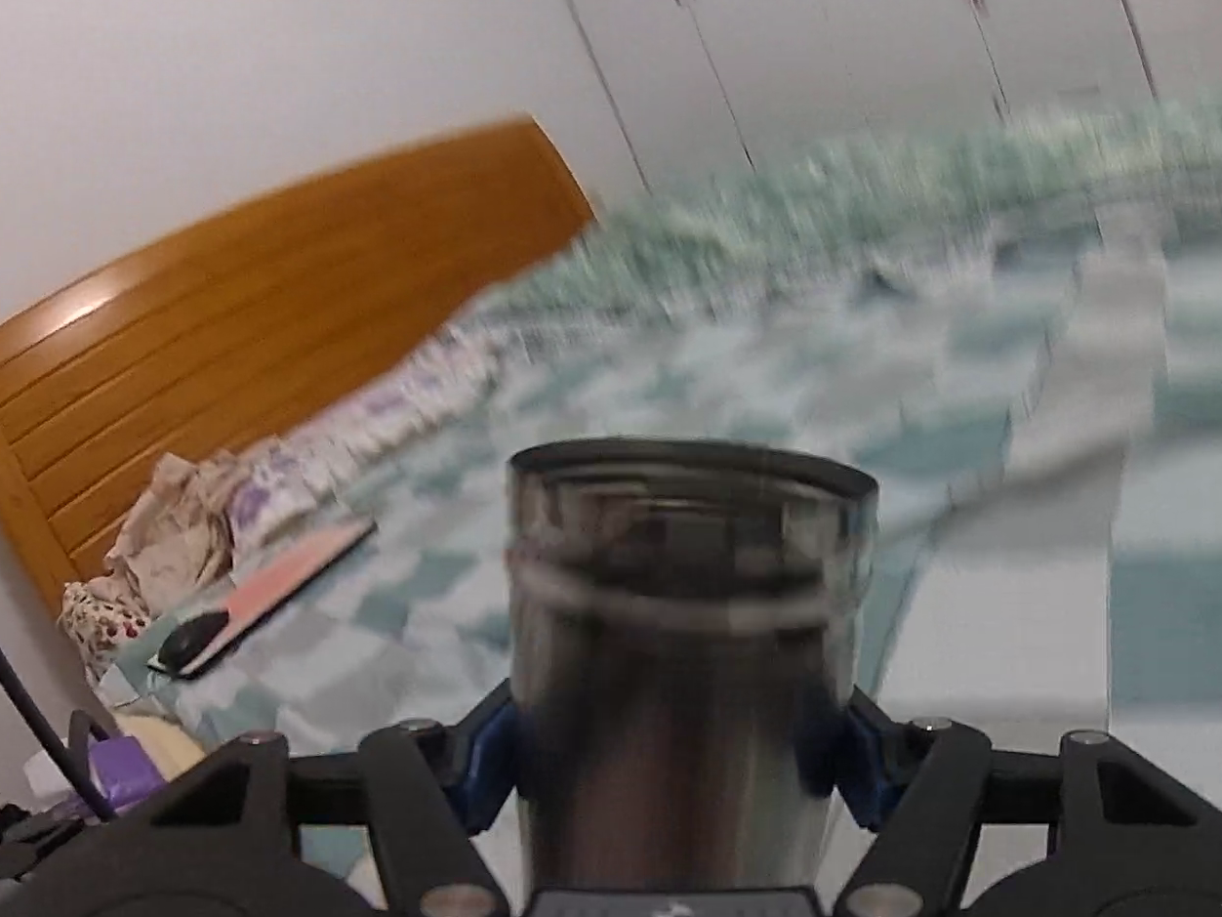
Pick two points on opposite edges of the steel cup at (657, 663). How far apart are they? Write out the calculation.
Real size ≈ 5.1 cm
Endpoints: (511, 662), (855, 666)
Apparent size = sqrt((855 - 511)^2 + (666 - 662)^2) = 344 px
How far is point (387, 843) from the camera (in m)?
0.065
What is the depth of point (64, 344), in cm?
97.2
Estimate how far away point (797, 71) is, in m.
1.873
